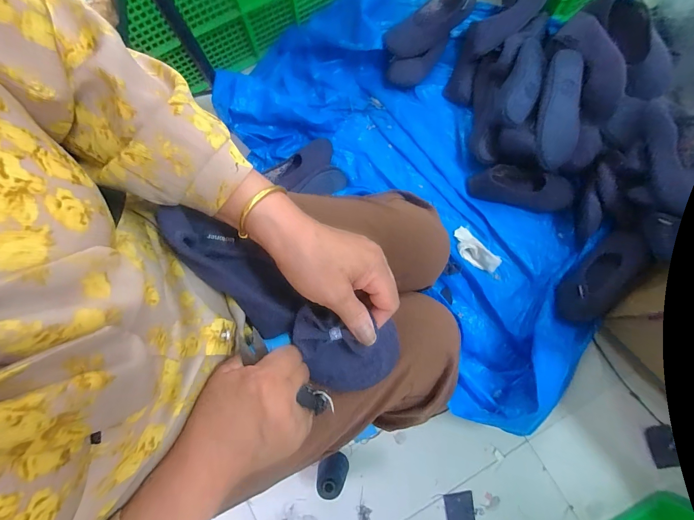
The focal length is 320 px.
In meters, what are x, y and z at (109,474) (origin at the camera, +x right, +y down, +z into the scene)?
(-0.152, 0.138, 0.206)

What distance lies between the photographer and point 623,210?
28.24 inches

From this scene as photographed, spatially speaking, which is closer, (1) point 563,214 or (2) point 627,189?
(2) point 627,189

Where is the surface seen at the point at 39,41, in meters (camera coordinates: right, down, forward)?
(-0.172, -0.122, 0.180)

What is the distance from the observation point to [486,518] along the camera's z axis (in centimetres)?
69.5

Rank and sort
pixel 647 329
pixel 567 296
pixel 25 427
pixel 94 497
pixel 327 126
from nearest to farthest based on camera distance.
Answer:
pixel 25 427 < pixel 94 497 < pixel 647 329 < pixel 567 296 < pixel 327 126

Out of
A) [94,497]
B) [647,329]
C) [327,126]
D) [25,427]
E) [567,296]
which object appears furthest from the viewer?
[327,126]

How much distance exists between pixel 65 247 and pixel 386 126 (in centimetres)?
85.6

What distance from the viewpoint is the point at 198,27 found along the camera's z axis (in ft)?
2.697

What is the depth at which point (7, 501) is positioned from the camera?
0.449 feet

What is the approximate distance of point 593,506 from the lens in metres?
0.688

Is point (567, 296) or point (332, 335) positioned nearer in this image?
point (332, 335)

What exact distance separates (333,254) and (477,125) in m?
0.781

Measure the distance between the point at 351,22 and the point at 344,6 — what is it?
69 millimetres

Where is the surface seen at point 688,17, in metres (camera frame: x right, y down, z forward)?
(0.874, -0.621, 0.824)

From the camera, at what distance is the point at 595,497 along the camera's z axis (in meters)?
0.691

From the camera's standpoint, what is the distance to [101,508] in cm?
21.0

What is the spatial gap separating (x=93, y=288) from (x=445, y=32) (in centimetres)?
102.3

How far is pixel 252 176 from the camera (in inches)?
9.79

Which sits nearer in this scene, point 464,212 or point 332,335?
point 332,335

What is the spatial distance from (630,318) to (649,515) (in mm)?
419

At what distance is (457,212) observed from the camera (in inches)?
32.88

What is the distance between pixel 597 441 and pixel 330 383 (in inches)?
30.32
